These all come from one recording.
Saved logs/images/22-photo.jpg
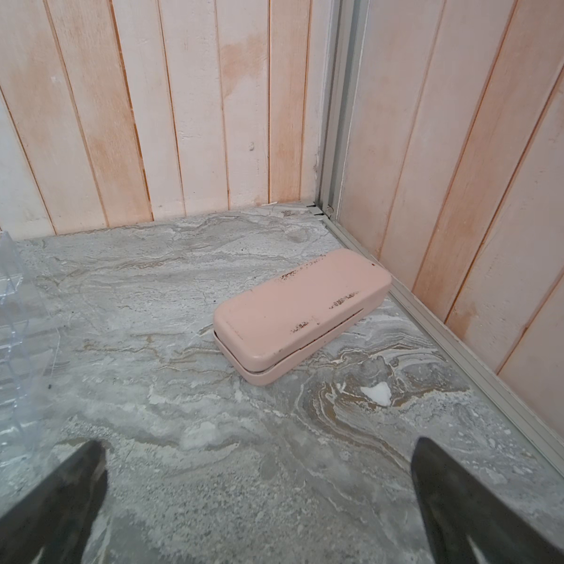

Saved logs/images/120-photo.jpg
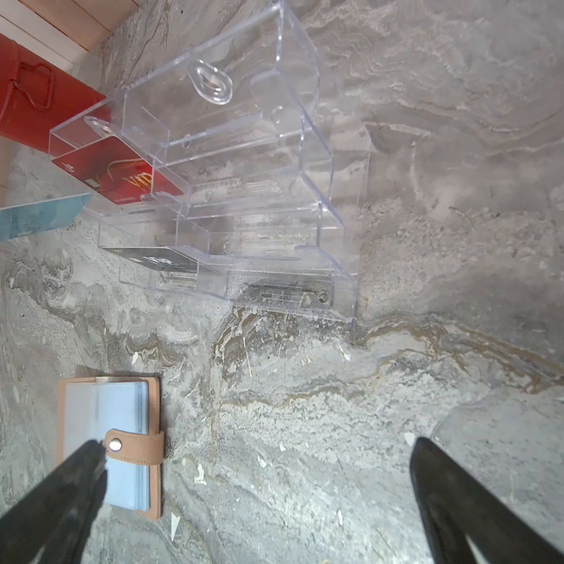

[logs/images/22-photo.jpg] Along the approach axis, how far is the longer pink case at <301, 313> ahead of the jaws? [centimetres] 16.6 centimeters.
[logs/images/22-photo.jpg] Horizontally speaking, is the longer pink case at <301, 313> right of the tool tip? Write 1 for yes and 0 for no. 1
